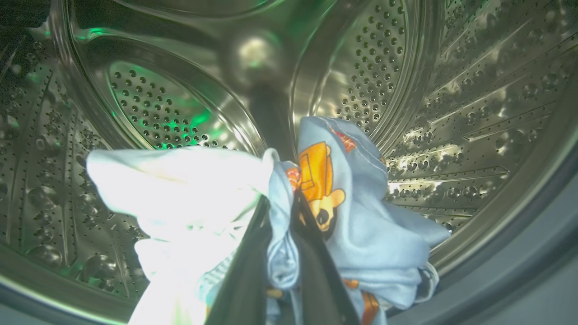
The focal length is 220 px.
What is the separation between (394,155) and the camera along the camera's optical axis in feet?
1.12

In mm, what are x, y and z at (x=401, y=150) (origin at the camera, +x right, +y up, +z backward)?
(172, 11, -330)

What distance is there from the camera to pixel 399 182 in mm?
318

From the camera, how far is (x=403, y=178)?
317 millimetres

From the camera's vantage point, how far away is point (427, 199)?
0.27m

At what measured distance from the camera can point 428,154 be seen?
293 mm

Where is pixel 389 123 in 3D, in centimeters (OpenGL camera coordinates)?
(15.3, 5.2, -33.0)

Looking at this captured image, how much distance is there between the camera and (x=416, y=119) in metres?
0.31

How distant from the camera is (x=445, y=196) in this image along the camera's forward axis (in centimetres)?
25.2

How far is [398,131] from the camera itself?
0.33 meters

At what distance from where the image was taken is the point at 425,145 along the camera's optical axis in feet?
0.98
